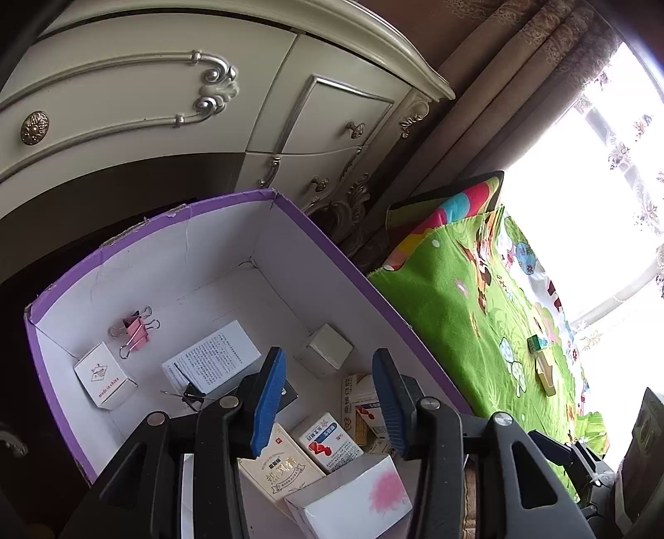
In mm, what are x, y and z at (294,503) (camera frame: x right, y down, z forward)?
(-24, 159, 137)

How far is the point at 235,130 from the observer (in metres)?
0.216

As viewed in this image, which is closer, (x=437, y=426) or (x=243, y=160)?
(x=437, y=426)

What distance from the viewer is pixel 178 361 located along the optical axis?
0.592 ft

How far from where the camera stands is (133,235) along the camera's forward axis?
5.47 inches

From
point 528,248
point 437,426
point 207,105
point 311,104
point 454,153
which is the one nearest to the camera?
point 437,426

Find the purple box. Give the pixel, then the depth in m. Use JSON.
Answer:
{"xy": [137, 231], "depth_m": 0.140}

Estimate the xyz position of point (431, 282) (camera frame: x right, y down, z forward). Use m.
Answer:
(0.099, -0.004, 0.230)

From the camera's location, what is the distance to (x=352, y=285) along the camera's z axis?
0.224m

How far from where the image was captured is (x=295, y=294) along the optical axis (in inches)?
11.09

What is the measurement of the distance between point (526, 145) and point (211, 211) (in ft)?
1.859

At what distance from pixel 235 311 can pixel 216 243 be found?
0.079 m

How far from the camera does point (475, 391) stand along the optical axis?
7.83 inches

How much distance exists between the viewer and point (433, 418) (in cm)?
6.6

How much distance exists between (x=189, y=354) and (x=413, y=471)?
24.4 cm

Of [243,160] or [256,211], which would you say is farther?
[243,160]

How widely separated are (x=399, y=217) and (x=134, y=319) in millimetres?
490

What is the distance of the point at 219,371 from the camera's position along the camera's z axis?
19.4 cm
